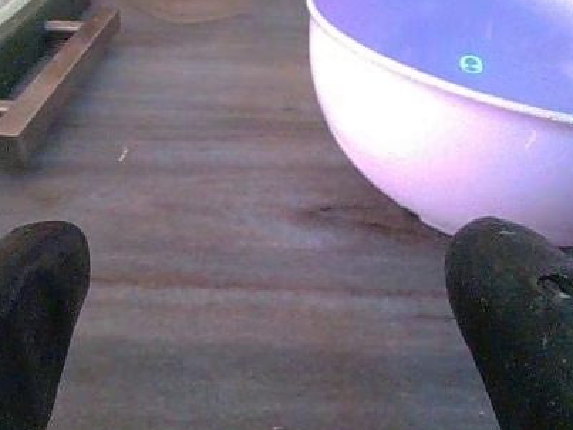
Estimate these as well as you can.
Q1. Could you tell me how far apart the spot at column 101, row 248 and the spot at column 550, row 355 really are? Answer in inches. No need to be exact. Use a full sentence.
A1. The distance from the spot at column 101, row 248 to the spot at column 550, row 355 is 5 inches.

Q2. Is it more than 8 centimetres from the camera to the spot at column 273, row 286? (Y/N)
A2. Y

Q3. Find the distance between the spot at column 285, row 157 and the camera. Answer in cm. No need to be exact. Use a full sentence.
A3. The depth of the spot at column 285, row 157 is 22 centimetres.

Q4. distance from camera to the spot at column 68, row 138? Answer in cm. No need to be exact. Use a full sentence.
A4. The distance from the camera to the spot at column 68, row 138 is 21 centimetres.

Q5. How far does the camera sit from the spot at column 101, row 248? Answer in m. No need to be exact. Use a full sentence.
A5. From the viewpoint of this photo, the spot at column 101, row 248 is 0.17 metres away.

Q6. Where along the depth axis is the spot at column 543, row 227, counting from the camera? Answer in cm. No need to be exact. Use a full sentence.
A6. The spot at column 543, row 227 lies at roughly 16 centimetres from the camera.

